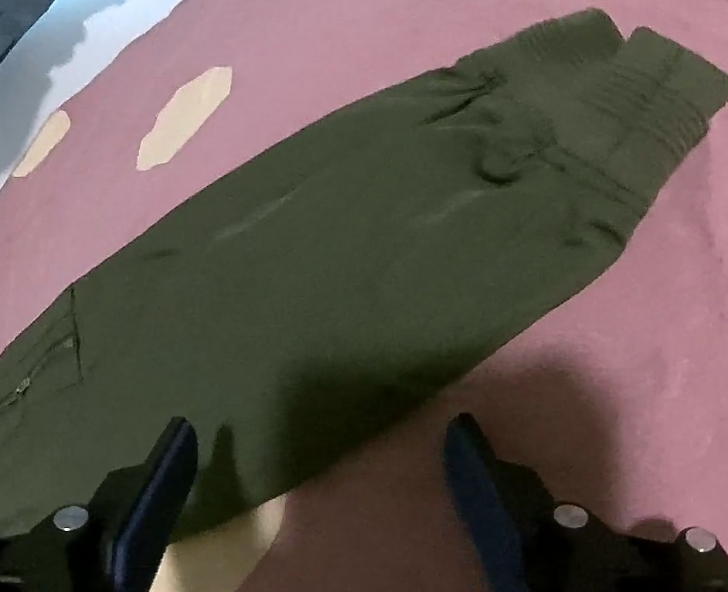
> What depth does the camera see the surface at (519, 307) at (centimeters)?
12
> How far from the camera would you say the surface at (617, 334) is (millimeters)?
109
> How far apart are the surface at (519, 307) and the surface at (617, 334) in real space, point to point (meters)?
0.03
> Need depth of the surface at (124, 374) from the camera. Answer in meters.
0.18
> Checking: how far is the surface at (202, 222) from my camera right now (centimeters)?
20
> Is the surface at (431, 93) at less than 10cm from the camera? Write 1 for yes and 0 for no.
0
